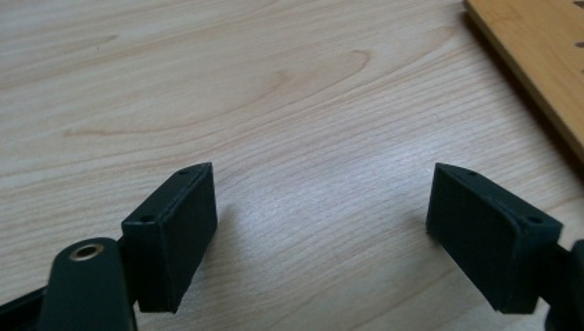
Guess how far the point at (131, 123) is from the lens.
5.1 in.
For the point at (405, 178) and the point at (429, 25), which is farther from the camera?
The point at (429, 25).
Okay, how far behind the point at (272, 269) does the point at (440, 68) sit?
1.7 in.
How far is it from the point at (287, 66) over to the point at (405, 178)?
3.0 in.
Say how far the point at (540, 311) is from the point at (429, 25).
5.3 in.
